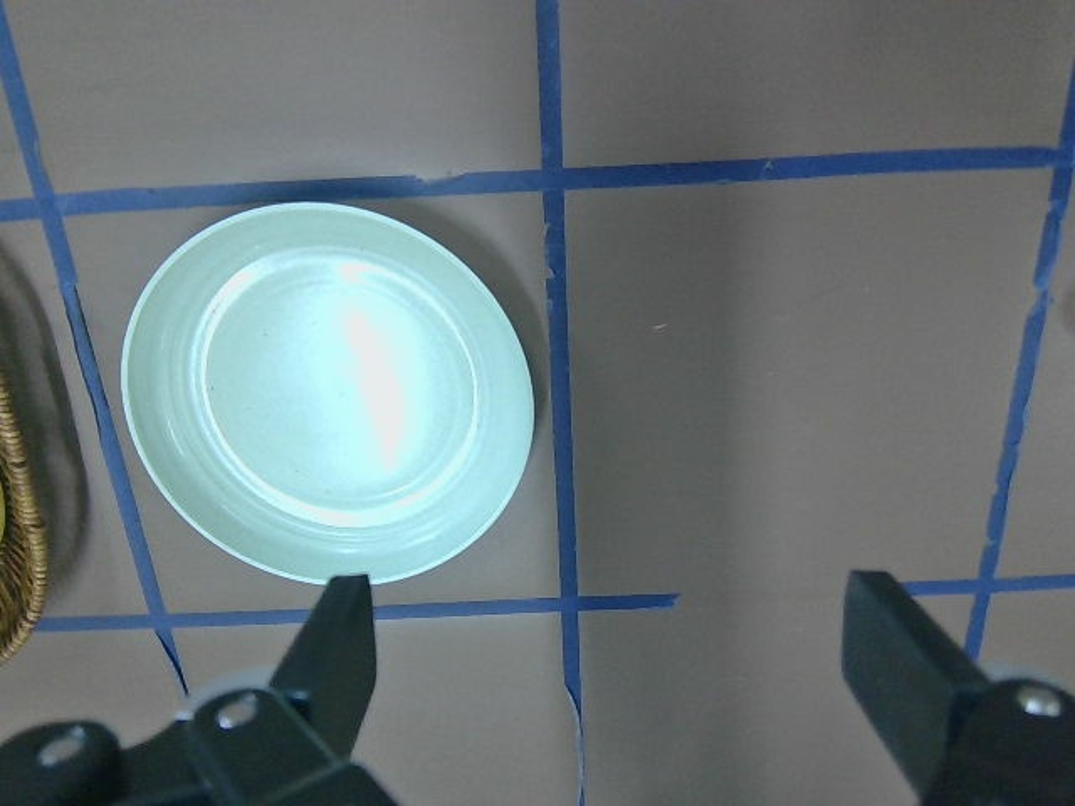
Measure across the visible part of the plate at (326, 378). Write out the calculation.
True span: about 19.6 cm
Edges: (123, 392), (531, 392)
Apparent span = 531 - 123 = 408 px
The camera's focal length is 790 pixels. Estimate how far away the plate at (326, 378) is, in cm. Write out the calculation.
Distance = focal length * true span / apparent span = 790 * 19.6 / 408 = 38.0 cm
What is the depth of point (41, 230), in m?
0.37
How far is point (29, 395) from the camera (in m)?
0.40
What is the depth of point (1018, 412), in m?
0.41
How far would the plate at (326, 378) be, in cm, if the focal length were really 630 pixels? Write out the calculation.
Distance = focal length * true span / apparent span = 630 * 19.6 / 408 = 30.3 cm
